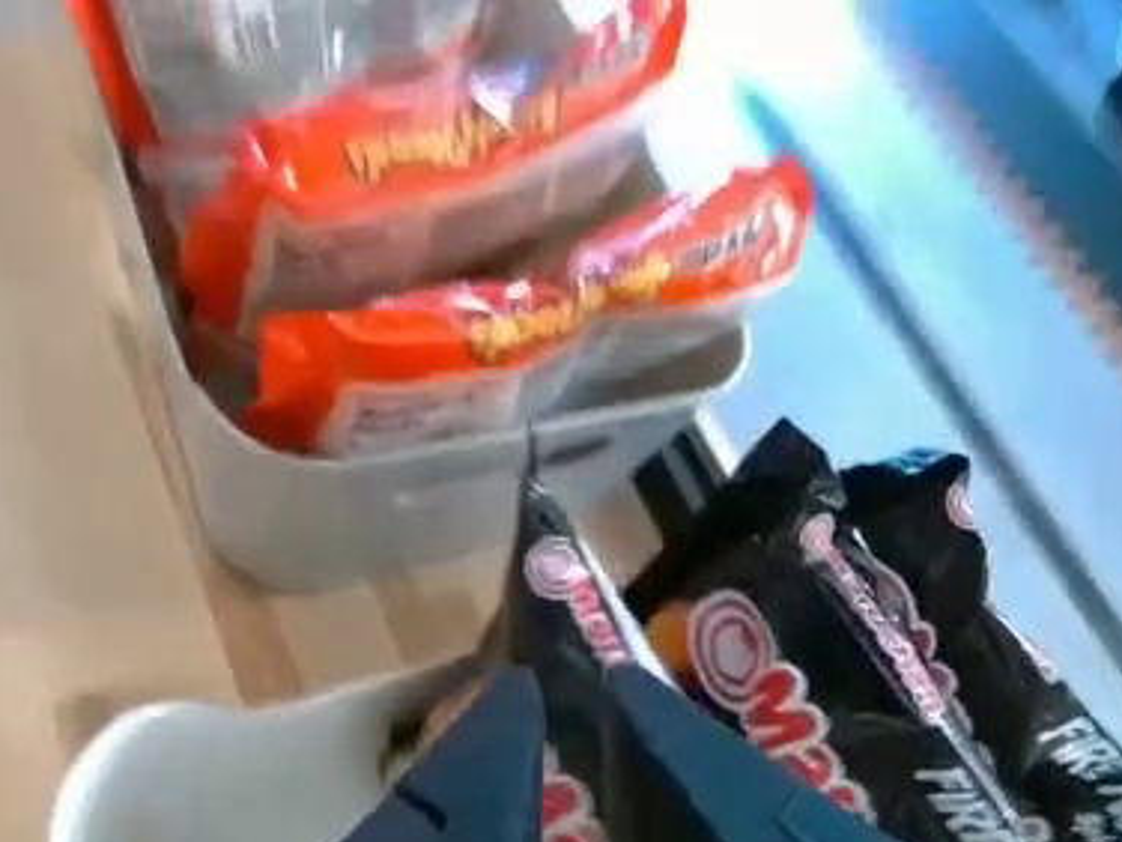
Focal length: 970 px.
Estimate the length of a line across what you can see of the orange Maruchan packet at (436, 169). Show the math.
Real size ≈ 11.7 cm
Edge pixels: (183, 251), (646, 102)
Size in pixels = √((646 - 183)² + (251 - 102)²) = 486 px
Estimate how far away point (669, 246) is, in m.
0.206
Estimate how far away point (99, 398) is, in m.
0.278
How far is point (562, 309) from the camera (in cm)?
18.8
